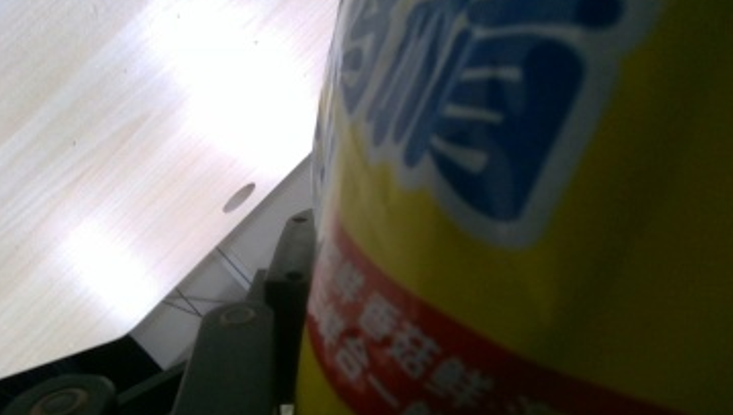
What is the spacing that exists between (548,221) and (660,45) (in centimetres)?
2.0

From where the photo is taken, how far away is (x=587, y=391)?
0.05 metres

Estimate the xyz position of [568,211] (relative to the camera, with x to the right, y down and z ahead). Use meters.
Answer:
(0.022, 0.000, 0.048)

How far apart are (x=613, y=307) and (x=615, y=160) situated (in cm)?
1.6

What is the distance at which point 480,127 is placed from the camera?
2.00 inches

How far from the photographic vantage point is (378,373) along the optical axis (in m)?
0.06

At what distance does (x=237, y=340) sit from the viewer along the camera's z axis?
0.251 ft

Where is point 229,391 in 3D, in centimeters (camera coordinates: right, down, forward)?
(-2.1, 2.8, 6.6)

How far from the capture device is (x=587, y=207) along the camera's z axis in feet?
0.16

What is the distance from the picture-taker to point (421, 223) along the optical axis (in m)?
0.06

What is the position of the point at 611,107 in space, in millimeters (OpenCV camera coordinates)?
(25, -10, 46)

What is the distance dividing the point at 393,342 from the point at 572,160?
31 millimetres

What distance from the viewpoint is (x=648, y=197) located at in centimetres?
4.7

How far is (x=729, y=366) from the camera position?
0.05 metres

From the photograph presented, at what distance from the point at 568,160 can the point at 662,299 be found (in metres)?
0.02

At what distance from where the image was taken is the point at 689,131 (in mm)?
45

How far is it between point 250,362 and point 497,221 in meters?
0.05
